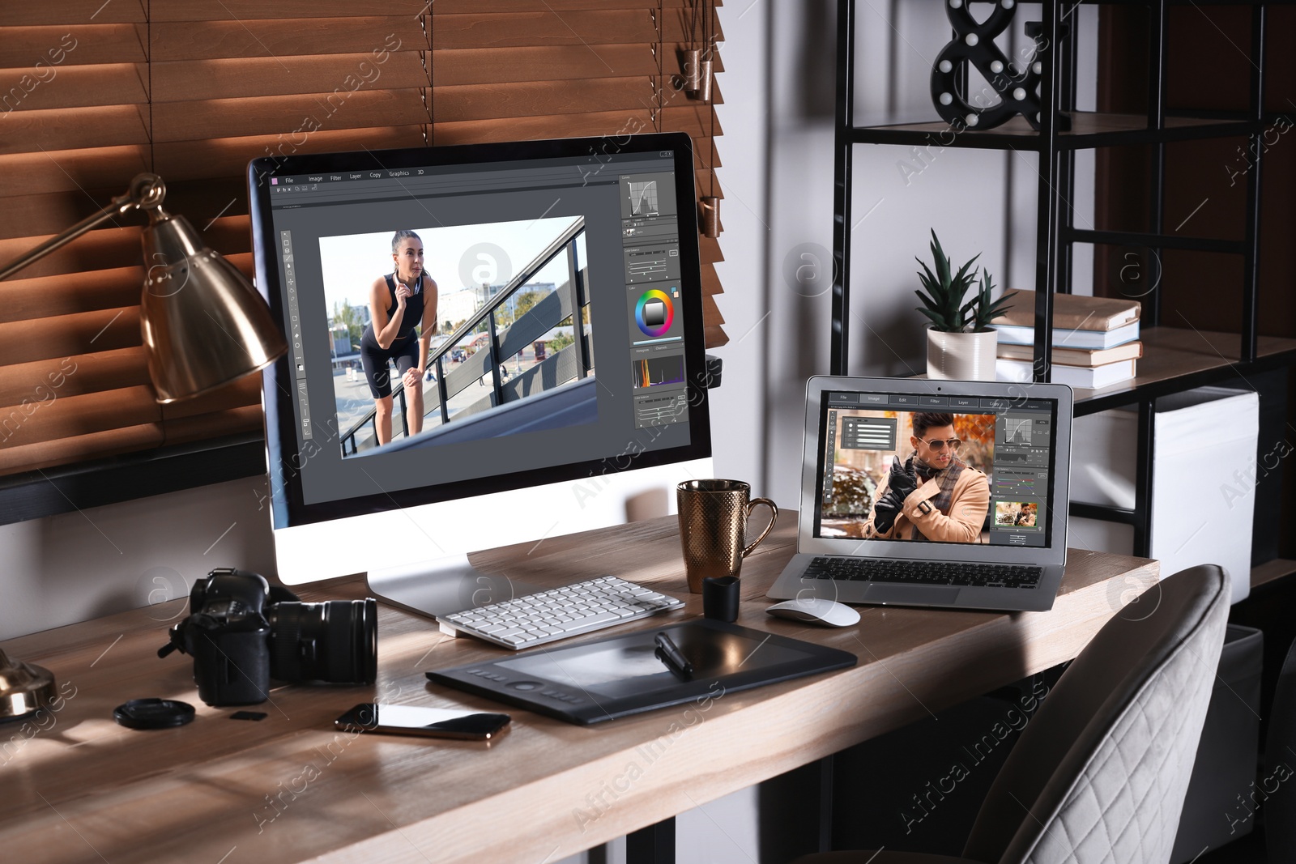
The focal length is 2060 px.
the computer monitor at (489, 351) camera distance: 229 cm
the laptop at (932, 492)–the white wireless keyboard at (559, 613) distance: 49 cm
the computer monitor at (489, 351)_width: 64 cm
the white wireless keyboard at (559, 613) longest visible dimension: 26 cm
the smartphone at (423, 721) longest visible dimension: 16 cm
